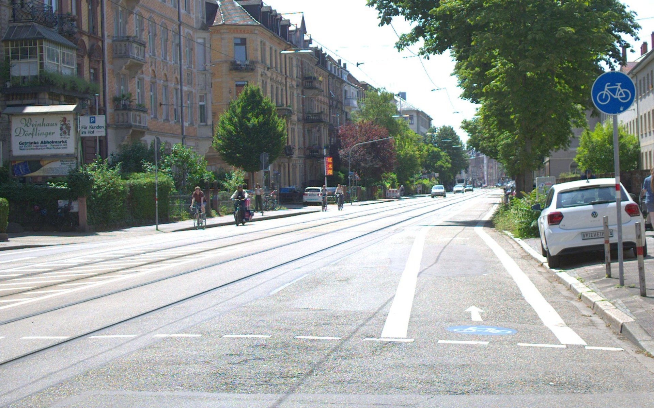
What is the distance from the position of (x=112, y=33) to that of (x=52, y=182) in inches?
617

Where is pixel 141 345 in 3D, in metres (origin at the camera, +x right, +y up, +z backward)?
(-1.81, -1.44, -11.53)

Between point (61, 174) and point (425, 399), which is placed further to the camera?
point (61, 174)

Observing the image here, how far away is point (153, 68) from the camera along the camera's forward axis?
69.9 m

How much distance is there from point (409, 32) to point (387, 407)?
42.9 m

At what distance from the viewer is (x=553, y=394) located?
28.8 ft

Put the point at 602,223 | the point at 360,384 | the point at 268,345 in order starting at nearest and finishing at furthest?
the point at 360,384 < the point at 268,345 < the point at 602,223

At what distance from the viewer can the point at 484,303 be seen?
1489 centimetres

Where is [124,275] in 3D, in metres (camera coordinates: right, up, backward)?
(-3.59, -1.35, -20.86)

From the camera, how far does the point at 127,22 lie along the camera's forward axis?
65.5 meters

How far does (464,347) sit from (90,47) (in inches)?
1996

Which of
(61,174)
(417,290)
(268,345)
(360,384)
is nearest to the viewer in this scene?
(360,384)

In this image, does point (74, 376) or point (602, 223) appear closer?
point (74, 376)

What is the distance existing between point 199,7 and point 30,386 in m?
72.5

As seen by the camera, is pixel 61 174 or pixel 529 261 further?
pixel 61 174

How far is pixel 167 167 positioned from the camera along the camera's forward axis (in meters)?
54.1

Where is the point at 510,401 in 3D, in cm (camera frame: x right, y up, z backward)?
(134, -146, -846)

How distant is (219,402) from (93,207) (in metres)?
35.4

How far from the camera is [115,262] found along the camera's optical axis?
24125mm

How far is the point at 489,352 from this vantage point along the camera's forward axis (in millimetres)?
10783

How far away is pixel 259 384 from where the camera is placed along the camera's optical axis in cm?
910

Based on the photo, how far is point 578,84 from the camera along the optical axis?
37341mm

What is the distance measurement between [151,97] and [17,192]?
27.1 meters
